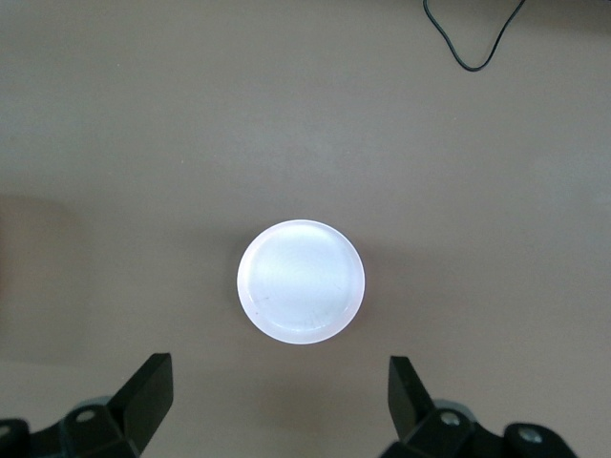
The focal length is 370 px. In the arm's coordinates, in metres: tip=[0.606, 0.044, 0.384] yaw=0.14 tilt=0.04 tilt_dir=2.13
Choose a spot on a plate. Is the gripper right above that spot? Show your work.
Plate: pixel (300, 272)
Spot straight below the gripper: (301, 249)
Error right in the image ≈ -0.003 m
Error up in the image ≈ -0.034 m
Image right, in the arm's axes = (cos(yaw), sin(yaw)) = (cos(0.14), sin(0.14)) = (0.990, 0.140)
Image up, in the arm's axes = (-sin(yaw), cos(yaw)) = (-0.140, 0.990)
Move = error right · image right + error up · image up = -0.003 · (0.990, 0.140) + (-0.034) · (-0.140, 0.990) = (0.002, -0.034) m
Goal = tip + move = (0.606, 0.044) + (0.002, -0.034) = (0.608, 0.010) m
Distance to move = √(0.002² + (-0.034)²) = 0.034 m
Lined up (within 0.02 m)? 0.034 ≥ 0.02, so no
